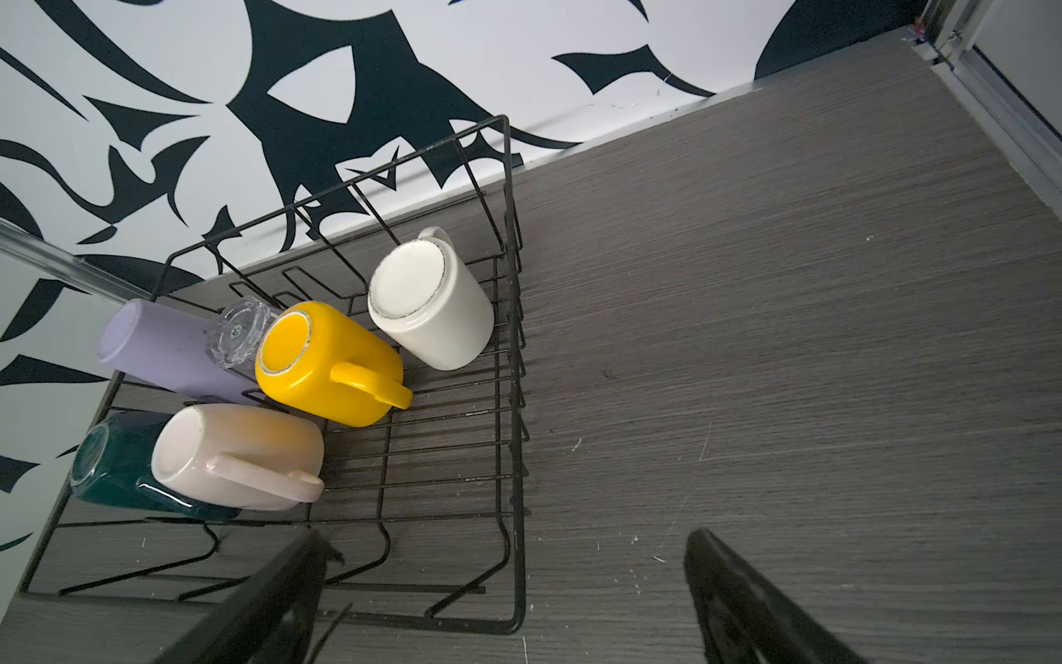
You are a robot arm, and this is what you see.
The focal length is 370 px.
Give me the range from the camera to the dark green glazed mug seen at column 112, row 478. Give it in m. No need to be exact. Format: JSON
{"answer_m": 0.29}
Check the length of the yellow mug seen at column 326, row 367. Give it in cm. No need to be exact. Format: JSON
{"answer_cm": 12}
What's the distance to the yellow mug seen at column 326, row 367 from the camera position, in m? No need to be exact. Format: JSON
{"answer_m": 0.28}
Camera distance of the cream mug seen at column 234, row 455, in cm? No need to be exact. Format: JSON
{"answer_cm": 28}
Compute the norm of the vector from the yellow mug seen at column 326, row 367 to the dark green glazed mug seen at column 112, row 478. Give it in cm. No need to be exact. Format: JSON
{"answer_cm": 20}
